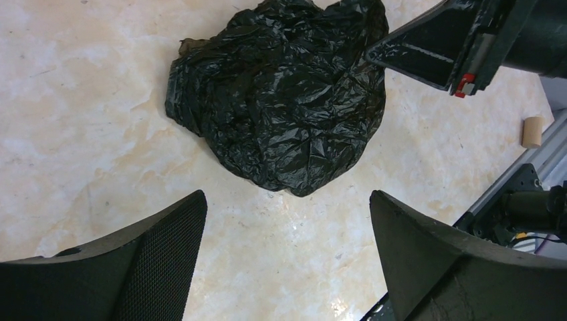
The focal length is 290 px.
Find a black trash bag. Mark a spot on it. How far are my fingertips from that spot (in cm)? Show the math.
Where the fingertips would meet: pixel (288, 198), depth ≈ 14.9 cm
Black trash bag: pixel (276, 93), depth ≈ 23.2 cm
Ahead = object depth - fingertip depth = 23.2 - 14.9 = 8.3 cm
Right of the fingertips ≈ -0.9 cm
Down from the fingertips ≈ -7.3 cm
Total distance = sqrt(ahead^2 + right^2 + down^2) = sqrt(8.3^2 + (-0.9)^2 + (-7.3)^2) = 11.1 cm
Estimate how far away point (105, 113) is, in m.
0.233
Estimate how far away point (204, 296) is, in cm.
25.5
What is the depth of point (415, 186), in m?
0.378
